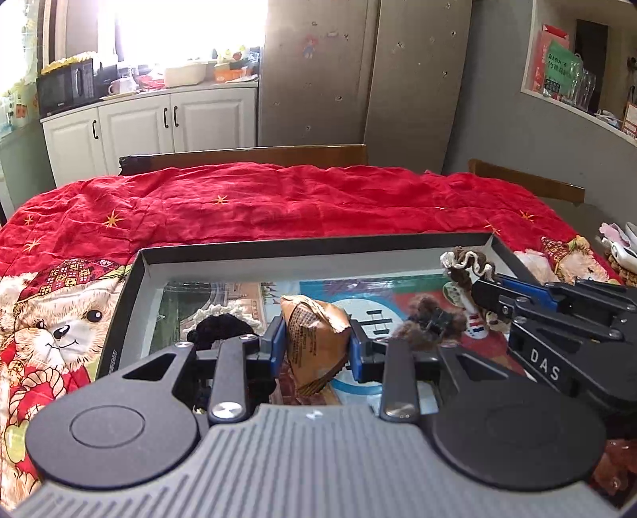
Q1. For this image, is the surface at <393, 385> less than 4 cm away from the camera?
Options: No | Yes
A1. No

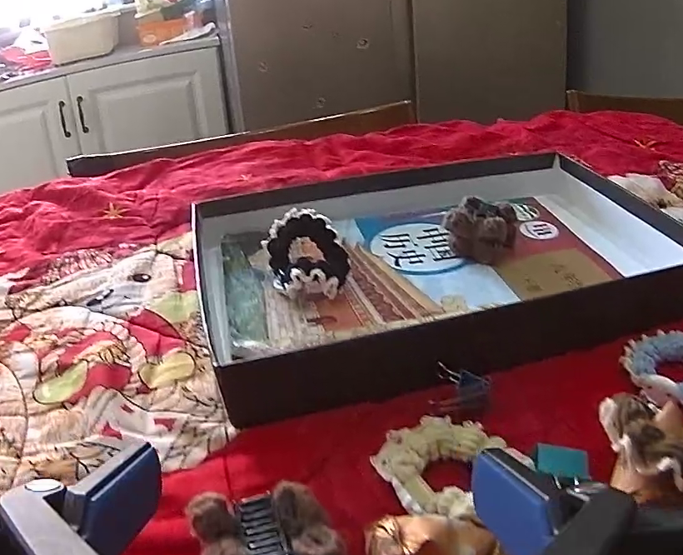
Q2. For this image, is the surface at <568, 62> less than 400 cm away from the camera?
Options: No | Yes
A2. Yes

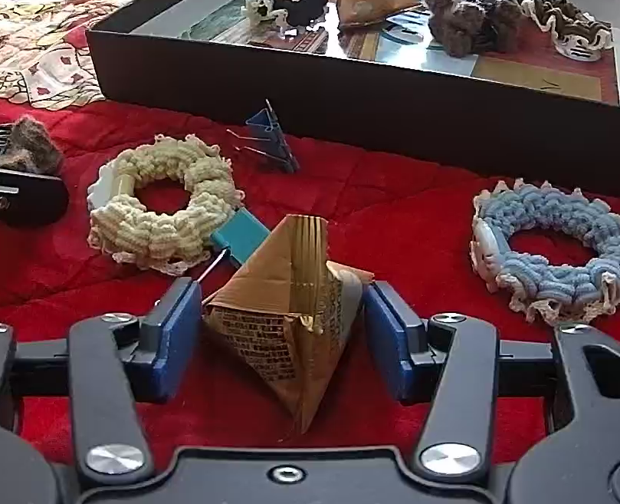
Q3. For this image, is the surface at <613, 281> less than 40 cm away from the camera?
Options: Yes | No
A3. Yes

